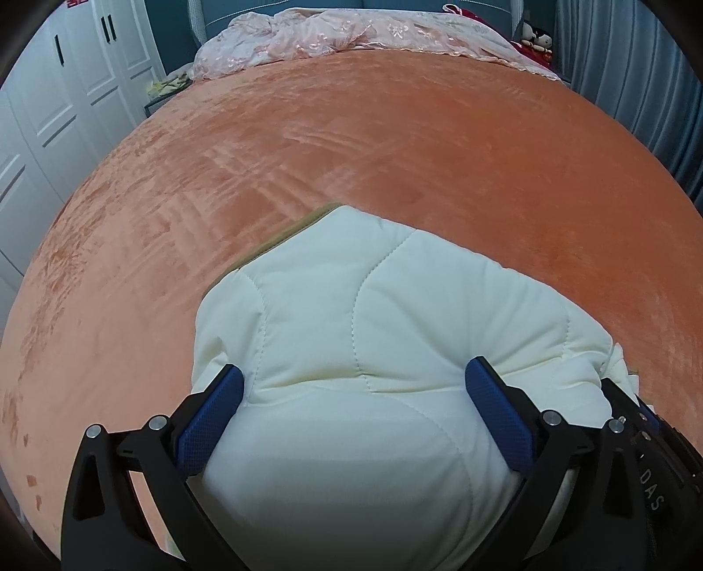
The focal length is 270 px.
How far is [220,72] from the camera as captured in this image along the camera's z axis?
77.0 cm

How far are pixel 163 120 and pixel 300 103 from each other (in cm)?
49.1

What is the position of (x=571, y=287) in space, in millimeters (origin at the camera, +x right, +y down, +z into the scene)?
(162, 1, 149)

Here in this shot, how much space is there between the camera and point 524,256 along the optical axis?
0.550 ft

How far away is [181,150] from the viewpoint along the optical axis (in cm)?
33.7

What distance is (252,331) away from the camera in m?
0.109

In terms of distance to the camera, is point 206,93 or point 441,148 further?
point 206,93

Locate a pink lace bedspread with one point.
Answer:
(351,34)

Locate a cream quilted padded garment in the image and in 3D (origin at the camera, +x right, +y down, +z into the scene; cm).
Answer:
(374, 333), at (0.9, 1.8, 10.1)

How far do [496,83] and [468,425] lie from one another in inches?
29.61

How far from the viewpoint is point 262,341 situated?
0.105 metres

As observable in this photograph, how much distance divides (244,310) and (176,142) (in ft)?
1.498

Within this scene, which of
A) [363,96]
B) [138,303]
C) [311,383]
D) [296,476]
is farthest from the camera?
[363,96]

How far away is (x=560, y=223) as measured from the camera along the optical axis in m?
0.183

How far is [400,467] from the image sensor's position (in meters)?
0.070

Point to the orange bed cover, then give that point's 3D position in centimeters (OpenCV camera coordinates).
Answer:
[351,153], at (0.1, -13.4, 25.4)

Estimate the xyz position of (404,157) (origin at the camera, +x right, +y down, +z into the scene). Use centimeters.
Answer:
(5.3, -12.7, 24.4)

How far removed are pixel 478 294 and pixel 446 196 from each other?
127 millimetres

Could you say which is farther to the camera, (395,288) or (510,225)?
(510,225)

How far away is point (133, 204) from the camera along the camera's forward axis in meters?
0.268
